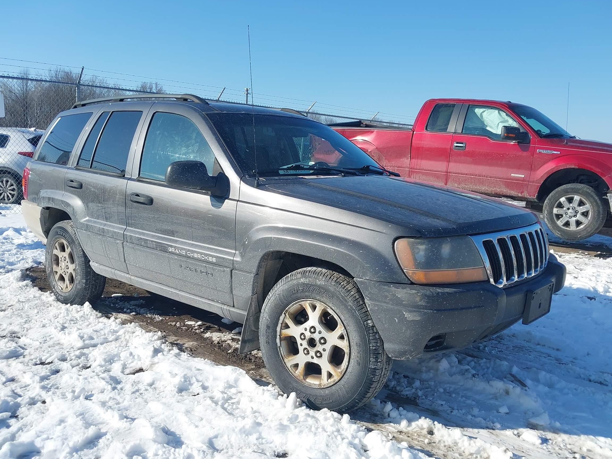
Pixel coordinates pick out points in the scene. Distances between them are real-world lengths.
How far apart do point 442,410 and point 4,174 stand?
10.6 metres

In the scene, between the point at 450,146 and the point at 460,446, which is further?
the point at 450,146

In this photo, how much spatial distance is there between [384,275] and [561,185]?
6023 millimetres

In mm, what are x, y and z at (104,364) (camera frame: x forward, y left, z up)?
(3521, 1355, -909)

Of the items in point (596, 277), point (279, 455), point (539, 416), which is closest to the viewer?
point (279, 455)

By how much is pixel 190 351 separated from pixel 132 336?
0.52 m

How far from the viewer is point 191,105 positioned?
12.7 ft

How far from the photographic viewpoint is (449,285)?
2738mm

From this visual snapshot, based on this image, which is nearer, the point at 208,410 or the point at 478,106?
the point at 208,410

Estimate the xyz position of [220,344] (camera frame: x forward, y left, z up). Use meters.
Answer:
(4.06, 0.66, -0.89)

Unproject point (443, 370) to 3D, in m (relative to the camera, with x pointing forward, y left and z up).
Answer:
(3.62, -0.96, -0.99)

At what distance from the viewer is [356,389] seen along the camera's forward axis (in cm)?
283

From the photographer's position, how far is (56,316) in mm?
4481

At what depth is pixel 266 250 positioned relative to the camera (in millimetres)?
3145

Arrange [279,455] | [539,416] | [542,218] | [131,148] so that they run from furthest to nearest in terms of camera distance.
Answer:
[542,218] → [131,148] → [539,416] → [279,455]

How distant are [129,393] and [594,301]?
4.50 m

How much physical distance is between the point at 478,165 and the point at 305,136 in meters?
4.67

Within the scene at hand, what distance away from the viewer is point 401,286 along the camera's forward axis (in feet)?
8.85

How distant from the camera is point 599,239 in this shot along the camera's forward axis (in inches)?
347

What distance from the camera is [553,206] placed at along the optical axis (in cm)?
756

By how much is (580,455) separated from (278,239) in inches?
78.0

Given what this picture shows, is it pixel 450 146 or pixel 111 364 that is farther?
pixel 450 146

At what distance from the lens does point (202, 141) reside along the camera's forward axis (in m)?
3.65
